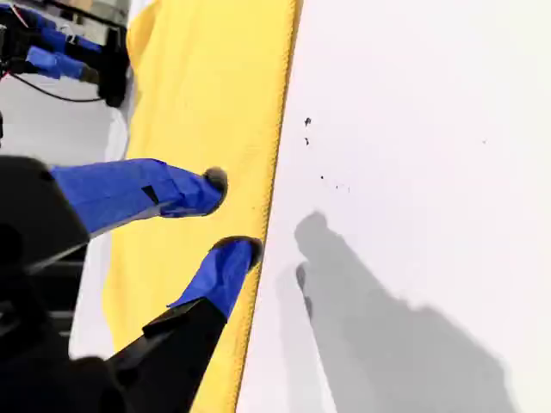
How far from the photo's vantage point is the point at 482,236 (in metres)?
0.10

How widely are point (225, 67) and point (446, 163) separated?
0.594 feet

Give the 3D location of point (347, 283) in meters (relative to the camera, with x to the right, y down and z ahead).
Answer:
(0.025, 0.028, 0.141)

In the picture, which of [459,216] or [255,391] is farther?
[255,391]

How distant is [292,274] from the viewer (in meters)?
0.17

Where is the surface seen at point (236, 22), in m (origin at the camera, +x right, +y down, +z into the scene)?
(-0.026, -0.114, 0.243)

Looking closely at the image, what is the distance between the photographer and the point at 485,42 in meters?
0.11

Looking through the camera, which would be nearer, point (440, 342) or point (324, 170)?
point (440, 342)

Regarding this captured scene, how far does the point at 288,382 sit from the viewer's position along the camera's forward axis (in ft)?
0.53

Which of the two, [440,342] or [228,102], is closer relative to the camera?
[440,342]

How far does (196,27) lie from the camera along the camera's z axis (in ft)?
1.00

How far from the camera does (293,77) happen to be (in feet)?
0.62

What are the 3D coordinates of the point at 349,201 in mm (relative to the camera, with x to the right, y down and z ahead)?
(27, -1, 145)

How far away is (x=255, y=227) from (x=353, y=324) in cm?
7.9

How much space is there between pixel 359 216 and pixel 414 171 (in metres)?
0.03

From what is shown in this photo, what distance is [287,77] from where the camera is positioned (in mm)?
193

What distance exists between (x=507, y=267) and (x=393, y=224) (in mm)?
37

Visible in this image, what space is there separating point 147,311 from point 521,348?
0.29m

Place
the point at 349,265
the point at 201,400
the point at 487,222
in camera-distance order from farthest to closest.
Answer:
1. the point at 201,400
2. the point at 349,265
3. the point at 487,222

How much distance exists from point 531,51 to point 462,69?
0.02 meters

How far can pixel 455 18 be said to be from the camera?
11.8 centimetres

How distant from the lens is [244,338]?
0.19 meters

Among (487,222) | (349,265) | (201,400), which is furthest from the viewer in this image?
(201,400)
